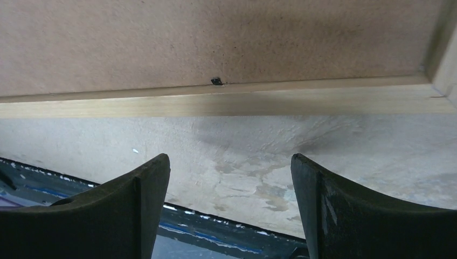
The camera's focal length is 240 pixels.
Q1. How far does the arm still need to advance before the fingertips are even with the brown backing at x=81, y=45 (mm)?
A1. 37 mm

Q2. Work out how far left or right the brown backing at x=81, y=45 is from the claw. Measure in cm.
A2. 8.3 cm left

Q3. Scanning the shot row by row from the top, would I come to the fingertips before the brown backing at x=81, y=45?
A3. no

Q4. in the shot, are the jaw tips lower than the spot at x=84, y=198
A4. no

